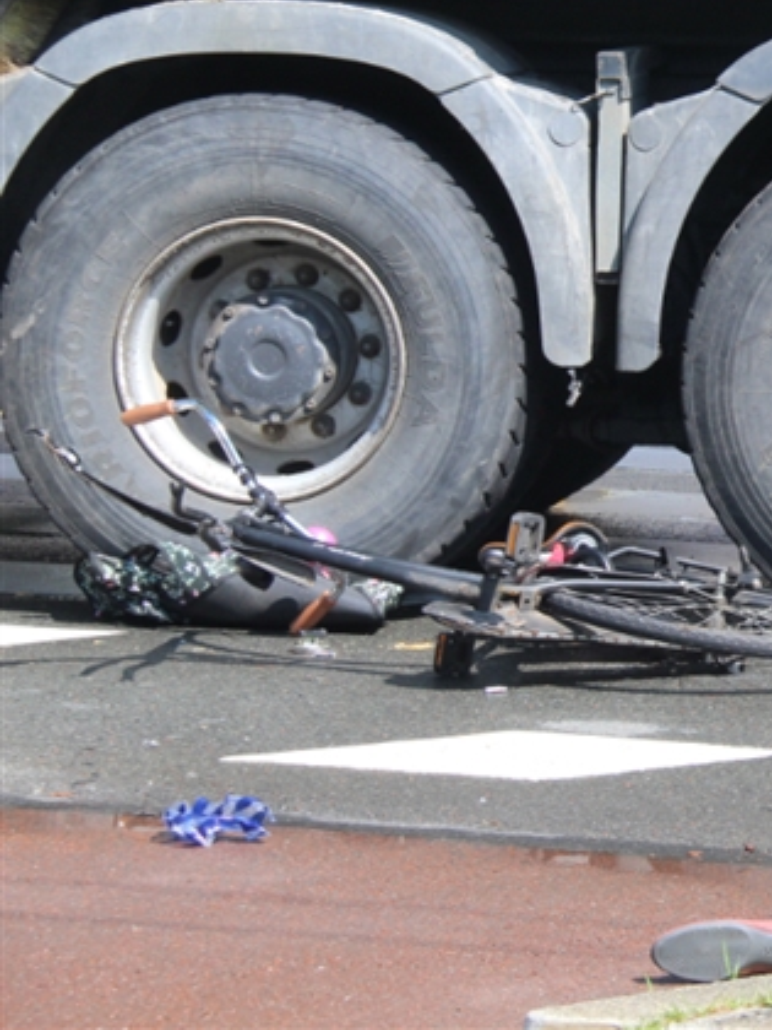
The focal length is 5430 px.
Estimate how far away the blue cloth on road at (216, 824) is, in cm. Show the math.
Edge pixels: (163, 825), (271, 814)
Actual size ≈ 19.3 cm
Size in pixels = √((271 - 163)² + (825 - 814)²) = 109 px
Distance = focal length × actual size / size in pixels = 5430 × 19.3 / 109 = 961.5 cm
